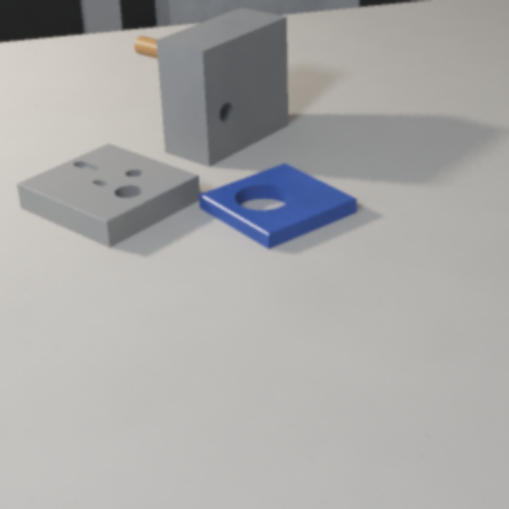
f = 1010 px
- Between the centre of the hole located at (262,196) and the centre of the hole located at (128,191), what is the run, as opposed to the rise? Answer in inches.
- ~2.9 inches.
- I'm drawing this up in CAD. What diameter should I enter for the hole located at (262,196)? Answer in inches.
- ~1.2 inches.
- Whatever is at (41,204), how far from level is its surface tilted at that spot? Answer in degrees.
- ~90 degrees.
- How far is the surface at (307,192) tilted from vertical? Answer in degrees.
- ~90 degrees.
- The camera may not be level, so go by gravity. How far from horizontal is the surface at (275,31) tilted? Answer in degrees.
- ~89 degrees.
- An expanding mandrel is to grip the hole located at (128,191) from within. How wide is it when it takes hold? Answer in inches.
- ~0.6 inches.
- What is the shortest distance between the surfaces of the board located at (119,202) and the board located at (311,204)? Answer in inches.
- ~0.3 inches.
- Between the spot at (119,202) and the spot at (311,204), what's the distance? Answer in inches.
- ~4.1 inches.
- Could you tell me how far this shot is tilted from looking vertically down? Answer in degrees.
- ~60 degrees.
